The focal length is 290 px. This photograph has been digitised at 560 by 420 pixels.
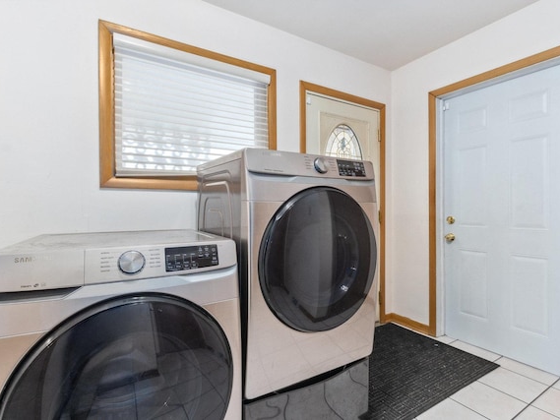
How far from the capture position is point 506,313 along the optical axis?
219 cm

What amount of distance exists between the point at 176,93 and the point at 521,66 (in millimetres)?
2366

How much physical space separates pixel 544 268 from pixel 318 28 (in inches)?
93.2

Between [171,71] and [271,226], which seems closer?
[271,226]

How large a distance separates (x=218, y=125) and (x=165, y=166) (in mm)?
465

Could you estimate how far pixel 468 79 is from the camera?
2308 mm

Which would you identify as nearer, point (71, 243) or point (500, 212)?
point (71, 243)

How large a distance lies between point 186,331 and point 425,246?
2.32 metres

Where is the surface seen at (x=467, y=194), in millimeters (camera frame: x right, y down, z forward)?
(1577, -131, 2411)

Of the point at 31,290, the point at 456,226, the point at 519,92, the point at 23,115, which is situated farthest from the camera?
the point at 456,226

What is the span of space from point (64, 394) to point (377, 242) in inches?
52.5

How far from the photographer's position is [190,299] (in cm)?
94

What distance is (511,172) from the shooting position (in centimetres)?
215

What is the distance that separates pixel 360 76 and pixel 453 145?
104 centimetres

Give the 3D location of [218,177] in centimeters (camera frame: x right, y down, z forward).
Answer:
(-30, -16, 141)

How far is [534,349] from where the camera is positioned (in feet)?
6.65

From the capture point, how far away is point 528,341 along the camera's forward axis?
2059 millimetres

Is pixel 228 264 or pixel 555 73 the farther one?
pixel 555 73

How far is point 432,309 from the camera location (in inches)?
99.8

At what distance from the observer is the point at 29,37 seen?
56.9 inches

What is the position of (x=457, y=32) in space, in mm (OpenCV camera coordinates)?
(1404, -1403, 2279)

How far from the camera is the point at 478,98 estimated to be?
7.69 ft

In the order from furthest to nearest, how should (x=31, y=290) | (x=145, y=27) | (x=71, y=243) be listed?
(x=145, y=27)
(x=71, y=243)
(x=31, y=290)
